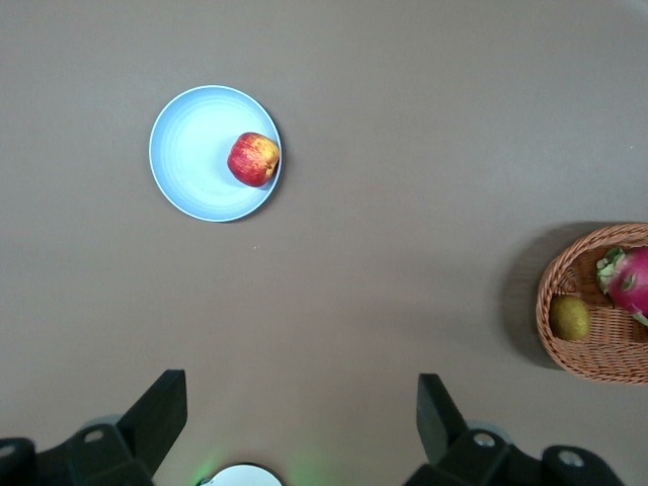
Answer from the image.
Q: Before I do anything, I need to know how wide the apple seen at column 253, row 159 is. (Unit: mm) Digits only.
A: 64
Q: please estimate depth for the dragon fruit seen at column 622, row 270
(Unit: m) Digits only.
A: 0.545
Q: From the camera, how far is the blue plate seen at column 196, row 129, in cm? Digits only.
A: 59.5
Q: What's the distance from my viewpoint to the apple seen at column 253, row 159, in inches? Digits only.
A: 21.4
